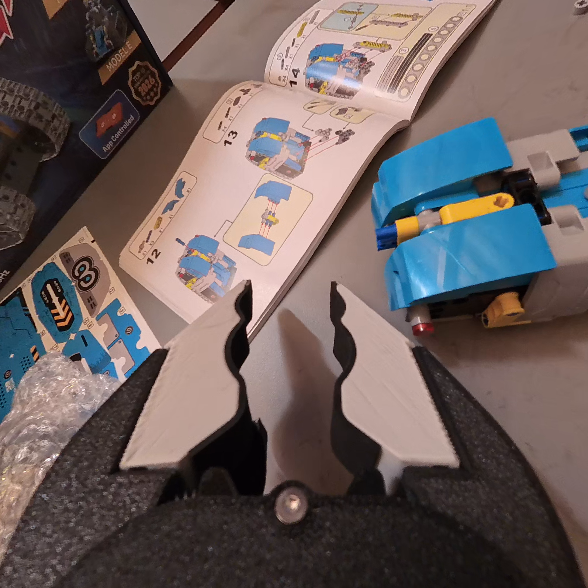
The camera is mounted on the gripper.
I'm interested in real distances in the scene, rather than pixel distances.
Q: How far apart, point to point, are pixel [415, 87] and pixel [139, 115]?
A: ~23.1 cm.
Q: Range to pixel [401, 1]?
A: ~23.3 cm.
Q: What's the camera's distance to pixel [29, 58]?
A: ~20.4 cm.
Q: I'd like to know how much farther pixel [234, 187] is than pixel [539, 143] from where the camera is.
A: ~8.9 cm.
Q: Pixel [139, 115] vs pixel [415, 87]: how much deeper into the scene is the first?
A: ~8.4 cm.
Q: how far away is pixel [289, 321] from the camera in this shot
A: ~16.7 cm.
